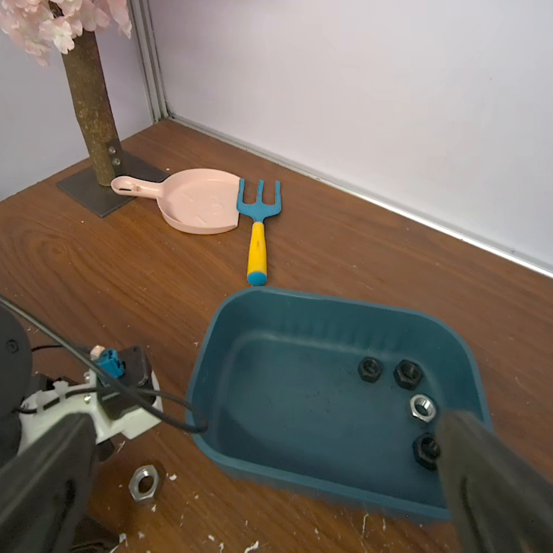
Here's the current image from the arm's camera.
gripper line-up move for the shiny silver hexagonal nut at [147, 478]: 10.1 centimeters to the left and 25.3 centimeters down
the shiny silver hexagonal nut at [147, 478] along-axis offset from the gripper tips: 14.1 centimeters
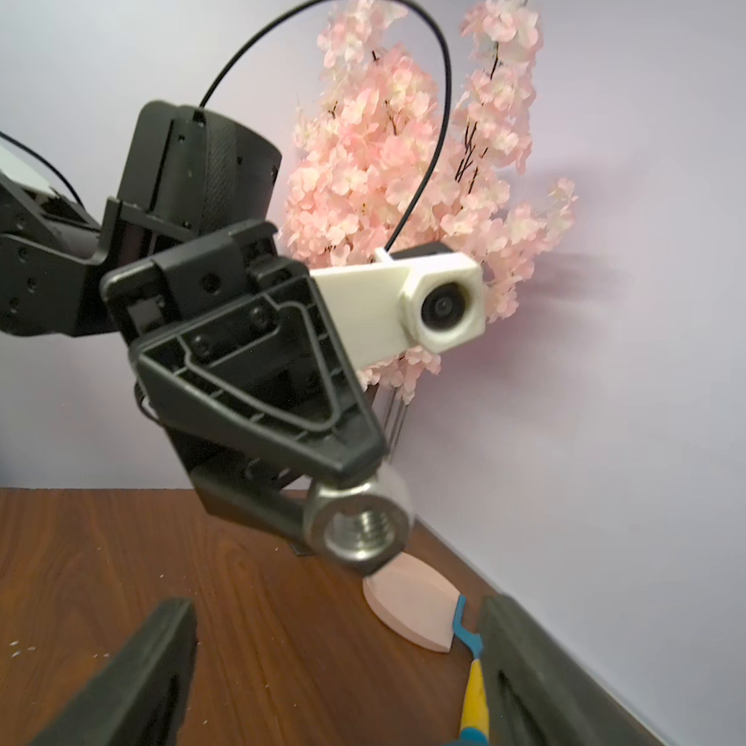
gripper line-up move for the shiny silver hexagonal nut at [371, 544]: 0.8 centimeters to the right and 0.2 centimeters up
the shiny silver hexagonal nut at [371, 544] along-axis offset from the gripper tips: 2.0 centimeters
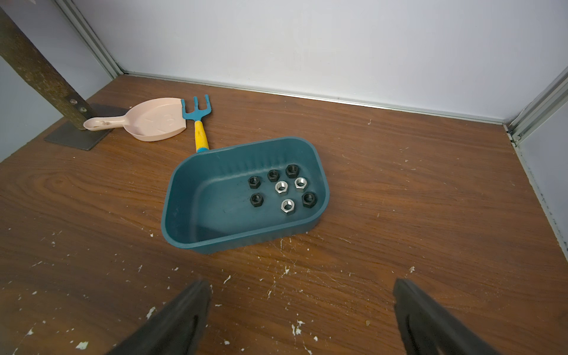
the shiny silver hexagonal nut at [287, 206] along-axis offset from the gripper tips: 24.5 centimeters
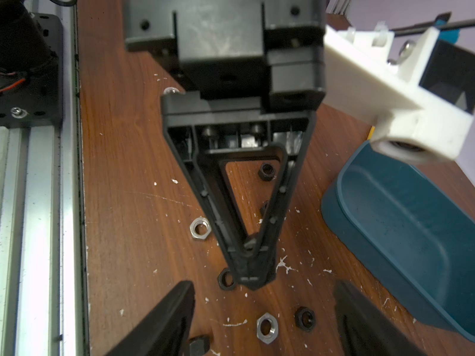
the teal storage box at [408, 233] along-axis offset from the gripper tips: 20.5 centimeters
